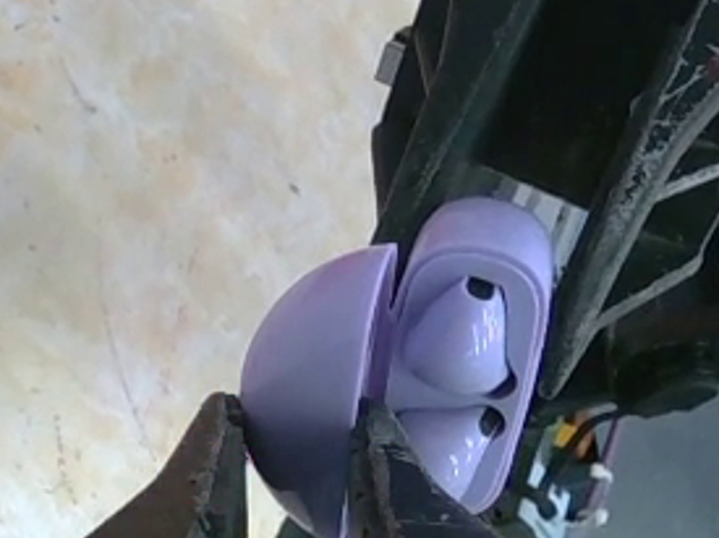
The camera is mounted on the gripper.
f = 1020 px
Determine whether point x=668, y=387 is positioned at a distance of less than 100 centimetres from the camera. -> yes
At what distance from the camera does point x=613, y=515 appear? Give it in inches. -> 25.3 inches
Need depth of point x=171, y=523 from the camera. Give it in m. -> 0.098 metres
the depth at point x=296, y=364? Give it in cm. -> 12.9 centimetres
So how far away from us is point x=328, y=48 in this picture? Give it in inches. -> 22.1 inches
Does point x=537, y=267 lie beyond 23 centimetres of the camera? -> no
